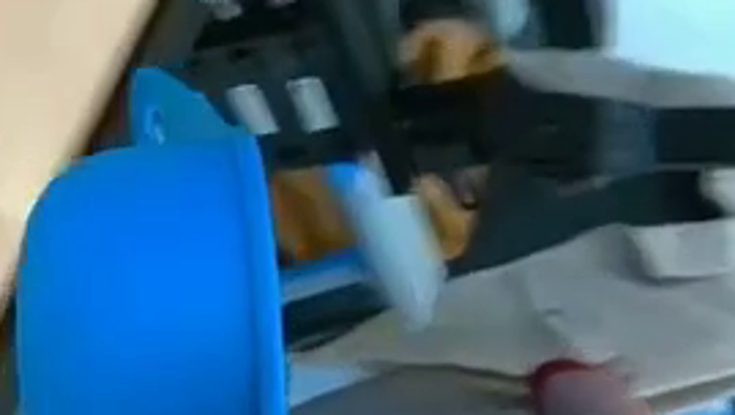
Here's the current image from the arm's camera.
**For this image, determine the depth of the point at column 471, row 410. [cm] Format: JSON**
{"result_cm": 114.3}

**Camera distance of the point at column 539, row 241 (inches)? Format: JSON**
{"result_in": 45.9}

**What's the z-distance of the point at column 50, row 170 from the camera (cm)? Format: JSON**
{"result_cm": 33.0}

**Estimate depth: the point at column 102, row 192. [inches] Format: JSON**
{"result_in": 4.9}

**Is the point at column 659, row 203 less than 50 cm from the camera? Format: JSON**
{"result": false}

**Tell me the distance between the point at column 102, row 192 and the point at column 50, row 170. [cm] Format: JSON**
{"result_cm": 22.2}

